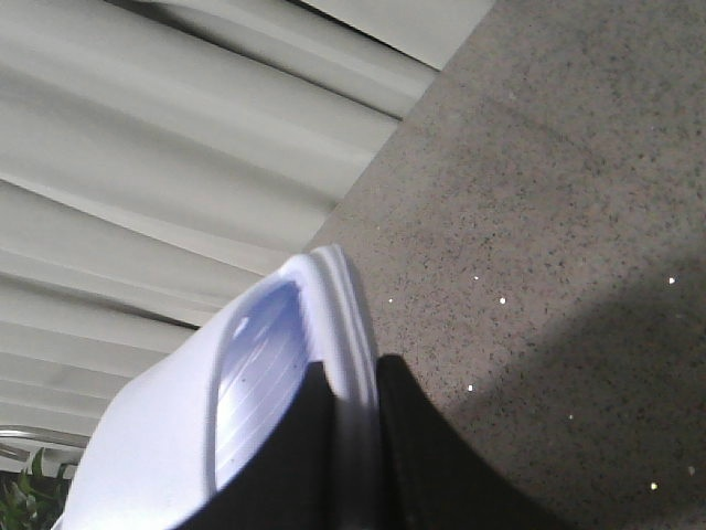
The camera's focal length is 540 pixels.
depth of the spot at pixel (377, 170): 63.7 centimetres
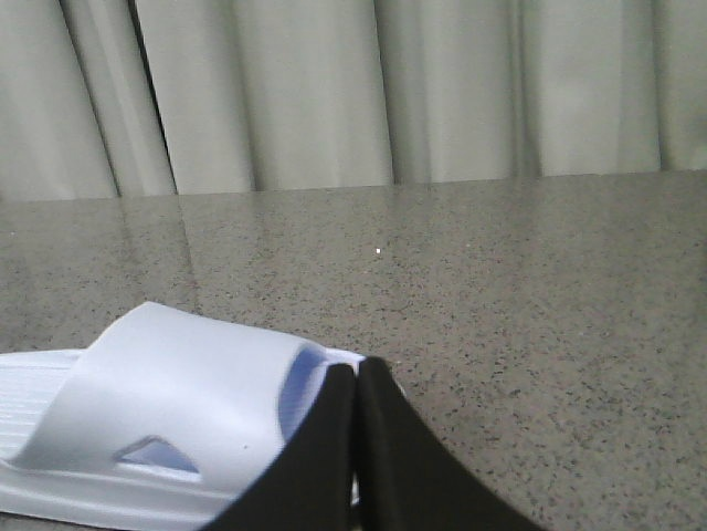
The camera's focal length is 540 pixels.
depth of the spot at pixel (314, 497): 6.8 centimetres
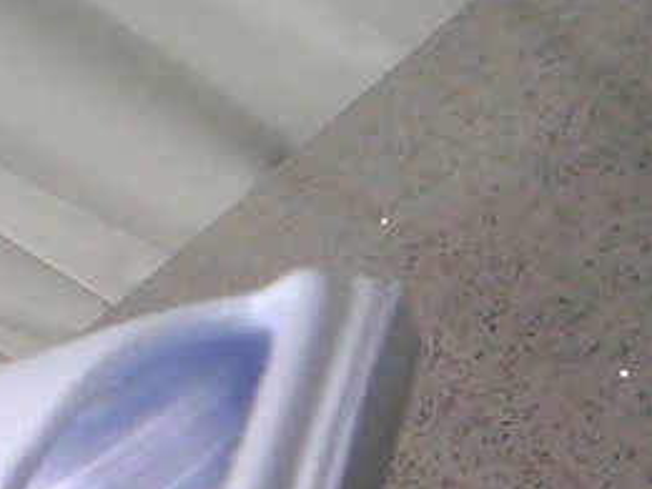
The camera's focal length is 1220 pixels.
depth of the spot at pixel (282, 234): 65.5 centimetres
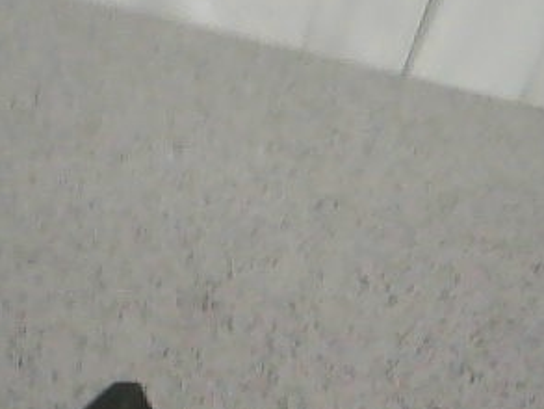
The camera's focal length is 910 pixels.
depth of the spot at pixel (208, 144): 47.0 centimetres
